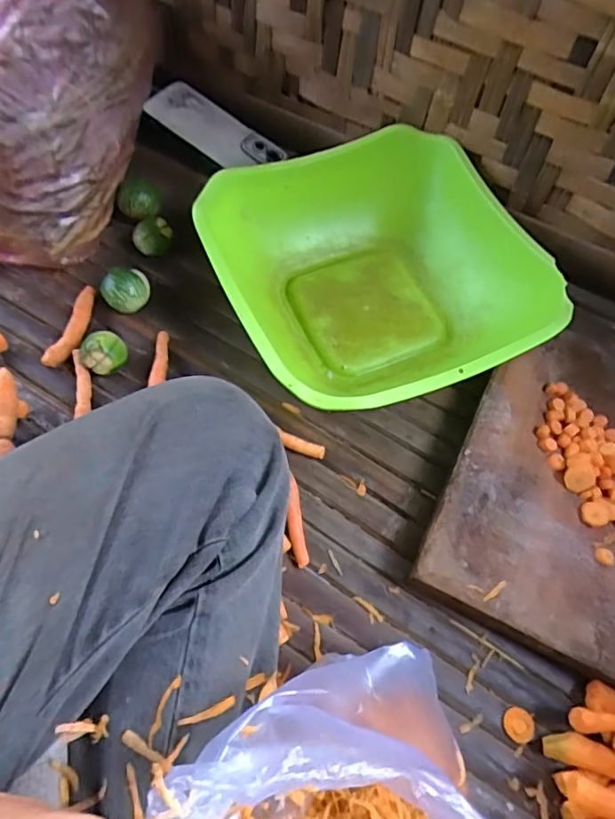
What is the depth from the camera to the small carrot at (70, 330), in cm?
54.6
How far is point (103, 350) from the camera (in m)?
0.498
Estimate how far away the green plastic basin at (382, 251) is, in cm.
53.4
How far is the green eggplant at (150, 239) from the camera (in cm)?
59.8
